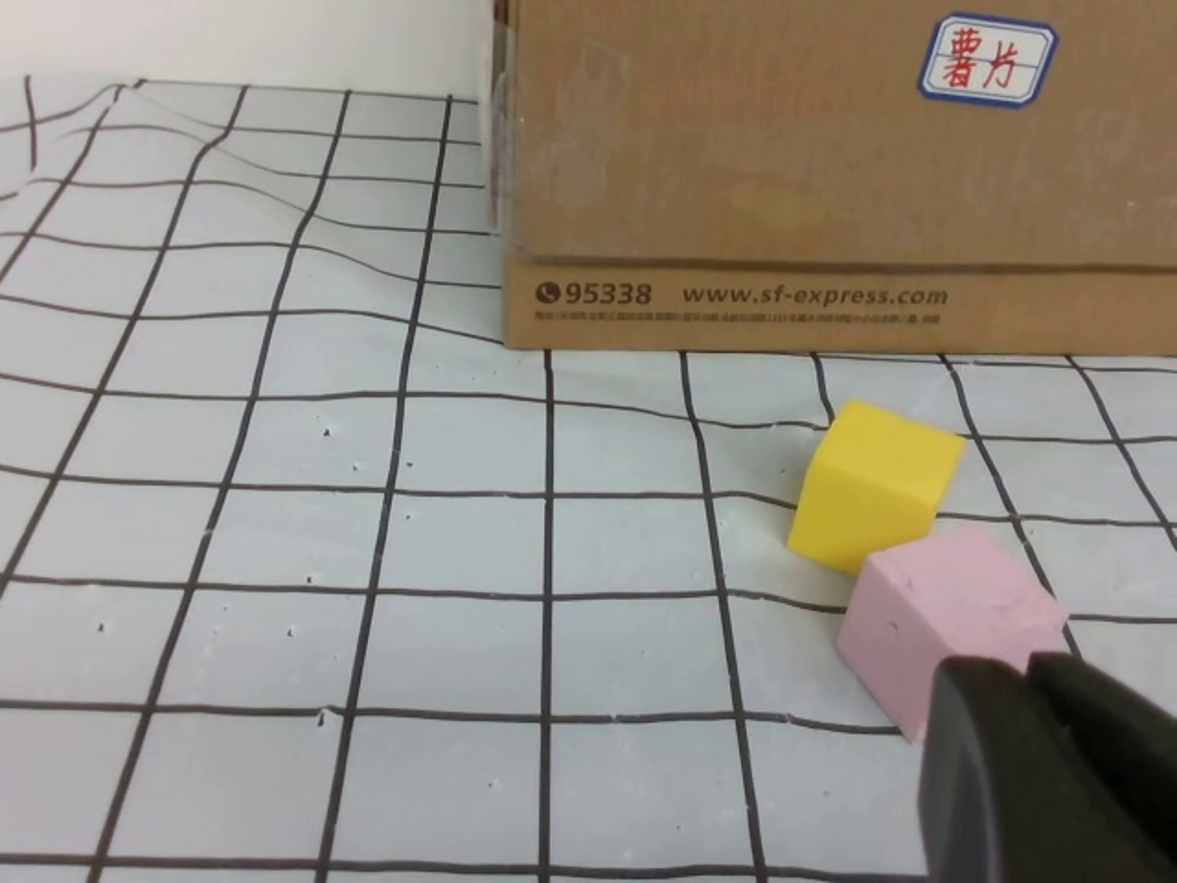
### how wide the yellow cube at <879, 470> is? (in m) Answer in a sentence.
Side to side, the width of the yellow cube at <879, 470> is about 0.035m.

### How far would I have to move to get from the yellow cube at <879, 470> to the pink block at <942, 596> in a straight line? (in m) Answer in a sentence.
The pink block at <942, 596> lies at a distance from the yellow cube at <879, 470> of about 0.045m.

